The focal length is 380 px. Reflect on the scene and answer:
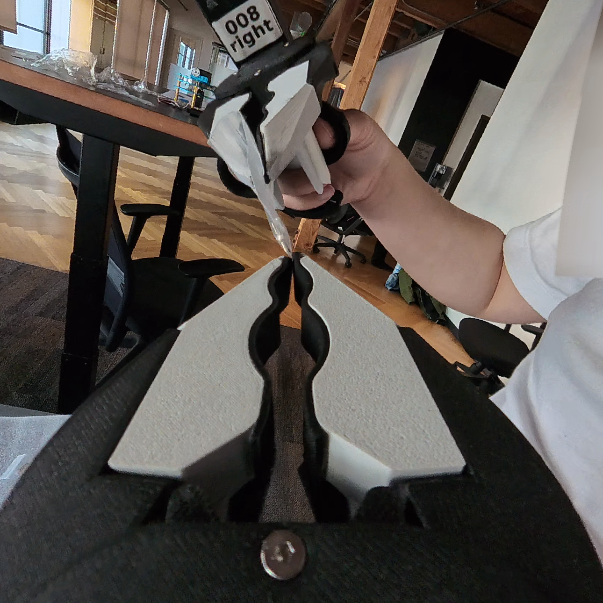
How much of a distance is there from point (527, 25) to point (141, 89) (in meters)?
5.51

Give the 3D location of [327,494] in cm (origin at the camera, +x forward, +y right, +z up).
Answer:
(47.8, 3.2, -23.9)

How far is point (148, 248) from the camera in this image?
2868 mm

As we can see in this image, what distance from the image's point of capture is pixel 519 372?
337mm

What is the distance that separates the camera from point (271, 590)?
4.8 cm

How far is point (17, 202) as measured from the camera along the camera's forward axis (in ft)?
9.41

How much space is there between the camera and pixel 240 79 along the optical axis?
0.788 ft

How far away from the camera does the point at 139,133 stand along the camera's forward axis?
72.3 cm

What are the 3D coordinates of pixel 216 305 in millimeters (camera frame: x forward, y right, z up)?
(105, -24, -1)

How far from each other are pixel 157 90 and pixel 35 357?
1219 millimetres

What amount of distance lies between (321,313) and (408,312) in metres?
3.54

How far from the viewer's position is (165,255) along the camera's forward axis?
192.8 centimetres

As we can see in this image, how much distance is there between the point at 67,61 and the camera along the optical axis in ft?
2.31

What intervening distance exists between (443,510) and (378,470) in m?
0.01

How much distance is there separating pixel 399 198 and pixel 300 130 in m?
0.19

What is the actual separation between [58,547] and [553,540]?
0.235 ft

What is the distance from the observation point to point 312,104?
0.617 ft

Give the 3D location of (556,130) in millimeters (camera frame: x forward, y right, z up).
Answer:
(2813, 1900, 1285)
